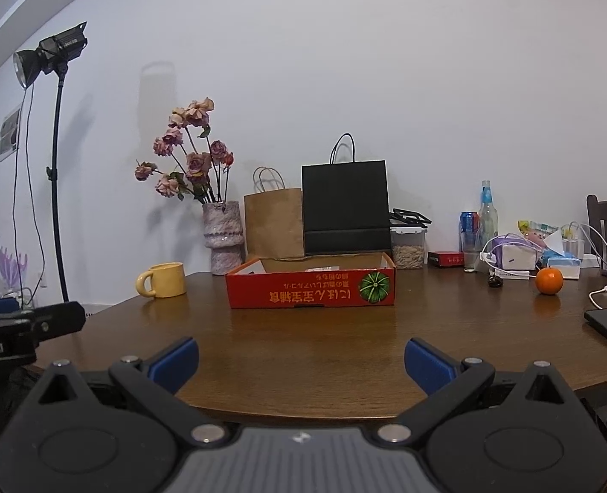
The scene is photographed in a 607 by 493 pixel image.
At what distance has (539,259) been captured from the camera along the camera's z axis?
665 millimetres

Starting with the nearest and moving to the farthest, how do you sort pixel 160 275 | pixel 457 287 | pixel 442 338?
pixel 442 338
pixel 457 287
pixel 160 275

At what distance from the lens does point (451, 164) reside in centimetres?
95.0

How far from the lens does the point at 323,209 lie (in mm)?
943

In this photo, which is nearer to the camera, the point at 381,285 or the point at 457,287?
the point at 381,285

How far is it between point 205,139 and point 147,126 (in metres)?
0.310

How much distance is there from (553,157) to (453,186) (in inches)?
17.61

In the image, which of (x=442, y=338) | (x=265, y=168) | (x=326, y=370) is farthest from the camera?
(x=265, y=168)

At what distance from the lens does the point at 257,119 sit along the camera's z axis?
1061 millimetres

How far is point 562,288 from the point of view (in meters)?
0.542

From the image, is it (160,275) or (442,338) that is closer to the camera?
(442,338)

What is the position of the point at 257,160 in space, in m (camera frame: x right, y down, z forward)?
(-0.162, -0.301, 1.076)

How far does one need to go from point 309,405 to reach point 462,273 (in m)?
0.679

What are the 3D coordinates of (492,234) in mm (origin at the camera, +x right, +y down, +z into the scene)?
(605, -45, 893)

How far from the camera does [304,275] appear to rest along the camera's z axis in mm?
592

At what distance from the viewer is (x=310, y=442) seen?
51 mm

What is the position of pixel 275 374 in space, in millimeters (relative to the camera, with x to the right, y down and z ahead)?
(-33, 150, 350)

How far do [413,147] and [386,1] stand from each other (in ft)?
2.028

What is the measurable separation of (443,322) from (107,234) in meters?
1.374

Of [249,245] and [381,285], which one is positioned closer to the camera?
[381,285]

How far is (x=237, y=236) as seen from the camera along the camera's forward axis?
1.034 m

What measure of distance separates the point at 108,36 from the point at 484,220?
6.310 ft

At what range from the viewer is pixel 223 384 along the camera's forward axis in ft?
1.075
